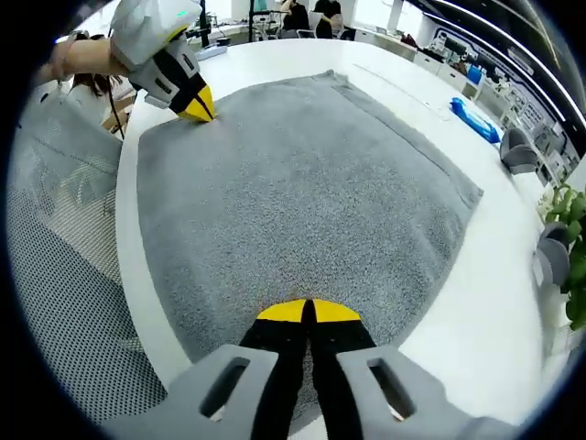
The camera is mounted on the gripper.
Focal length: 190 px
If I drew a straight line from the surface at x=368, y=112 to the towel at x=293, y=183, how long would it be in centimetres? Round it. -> 18
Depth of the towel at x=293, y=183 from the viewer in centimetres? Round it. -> 17
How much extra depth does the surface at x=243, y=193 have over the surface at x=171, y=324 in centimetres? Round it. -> 6
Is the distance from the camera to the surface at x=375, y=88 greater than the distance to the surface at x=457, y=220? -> Yes
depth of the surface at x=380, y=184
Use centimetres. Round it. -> 17
